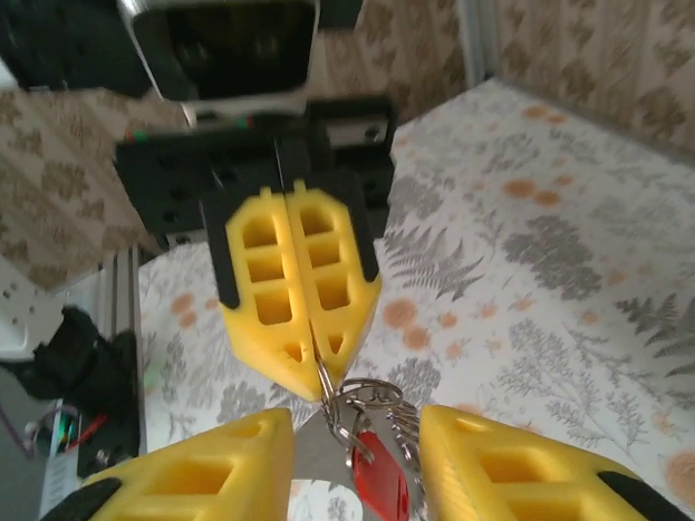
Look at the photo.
Next: the surface at (608,455) or the surface at (639,319), which is closer to the camera?
surface at (608,455)
Does the gap between the lens and the surface at (626,213) exceed 20 centimeters?
Yes.
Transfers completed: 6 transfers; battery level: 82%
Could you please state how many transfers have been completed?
The number of completed transfers is 6.
Depth to the keys at (382,479), please. [centimeters] Number only.
14
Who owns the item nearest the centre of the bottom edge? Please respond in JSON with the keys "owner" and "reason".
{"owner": null, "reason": "The owner cannot be determined from a photograph."}
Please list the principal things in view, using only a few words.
Yellow grippers, metal ring, red tag, floral-patterned surface, patterned wall.
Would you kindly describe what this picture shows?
A closed yellow and black robotic gripper holds a metal ring with a red tag above a surface covered in a floral pattern, while the yellow fingers of another gripper appear in the foreground.
